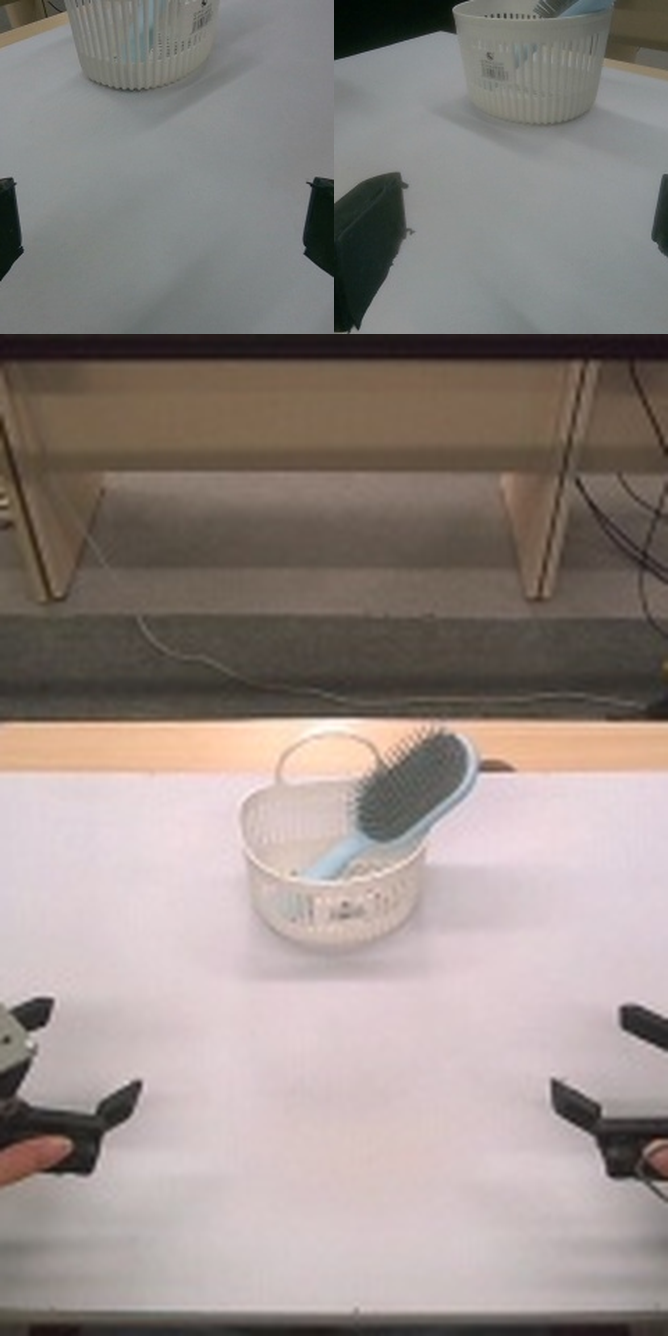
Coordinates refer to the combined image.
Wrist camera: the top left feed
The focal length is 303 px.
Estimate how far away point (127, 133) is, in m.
0.253
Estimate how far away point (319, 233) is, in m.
0.085
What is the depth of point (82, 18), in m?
0.249
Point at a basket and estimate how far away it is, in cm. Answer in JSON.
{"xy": [145, 42], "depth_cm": 24.9}
